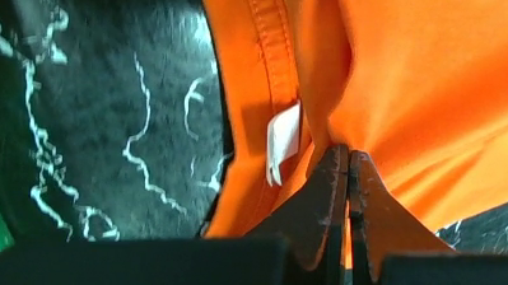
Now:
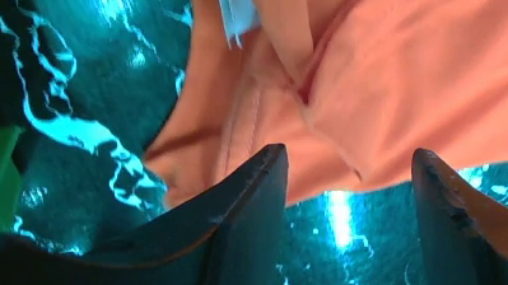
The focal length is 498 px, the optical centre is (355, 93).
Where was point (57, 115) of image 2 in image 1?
hidden
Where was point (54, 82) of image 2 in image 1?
hidden
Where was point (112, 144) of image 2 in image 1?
out of view
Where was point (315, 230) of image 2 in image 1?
out of view
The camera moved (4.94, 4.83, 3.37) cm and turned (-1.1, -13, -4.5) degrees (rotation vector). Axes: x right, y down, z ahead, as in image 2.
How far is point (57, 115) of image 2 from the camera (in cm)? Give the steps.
Match in image 1: hidden, so can't triangulate
Estimated depth ≈ 18.8 cm
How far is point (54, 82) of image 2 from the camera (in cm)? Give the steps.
Match in image 1: hidden, so can't triangulate
Estimated depth ≈ 18.0 cm
